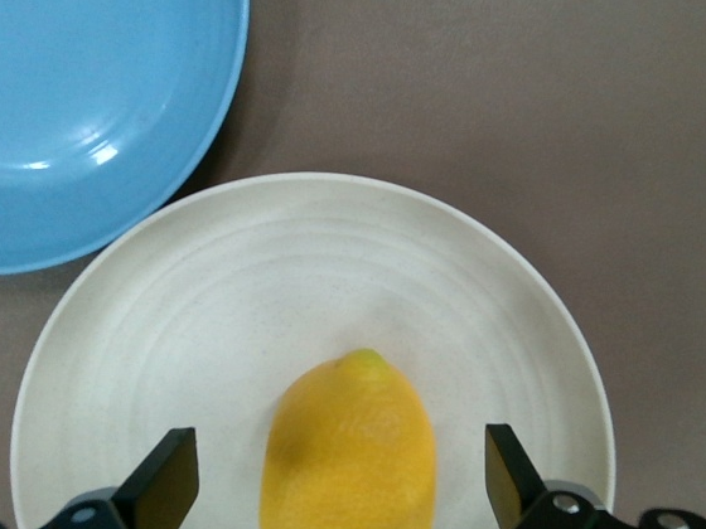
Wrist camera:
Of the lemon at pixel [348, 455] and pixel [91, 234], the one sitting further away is pixel [91, 234].
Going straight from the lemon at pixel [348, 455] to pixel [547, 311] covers 8.6 centimeters.
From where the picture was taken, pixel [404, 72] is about 19.6 centimeters away.
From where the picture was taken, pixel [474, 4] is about 19.2 centimeters away.
